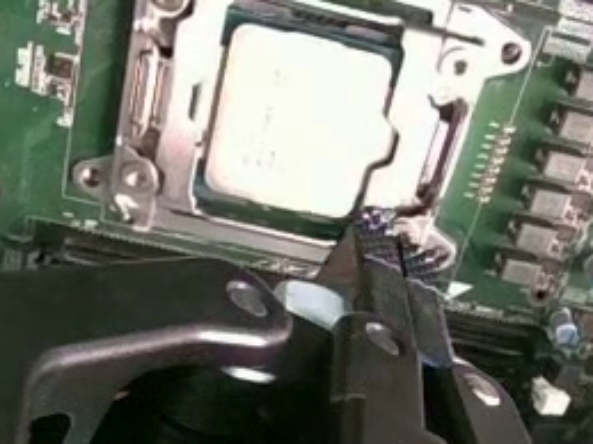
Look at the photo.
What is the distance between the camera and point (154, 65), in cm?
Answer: 22.1 centimetres.
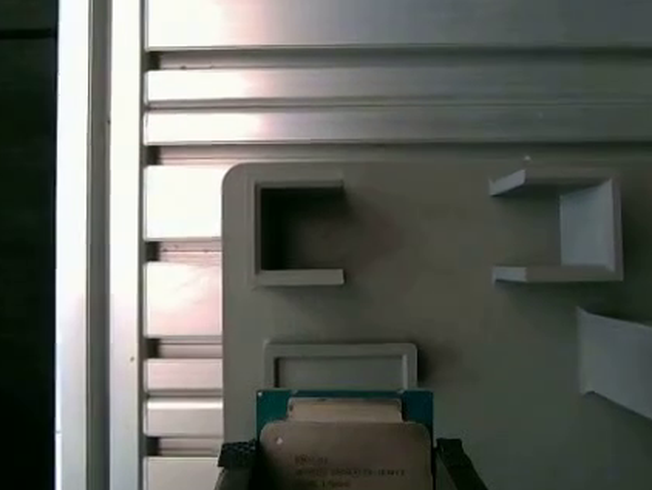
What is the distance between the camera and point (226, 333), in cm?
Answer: 24.5 centimetres.
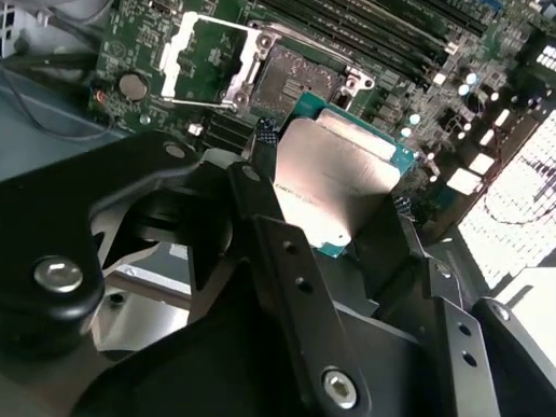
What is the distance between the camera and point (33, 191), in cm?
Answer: 7.6 centimetres.
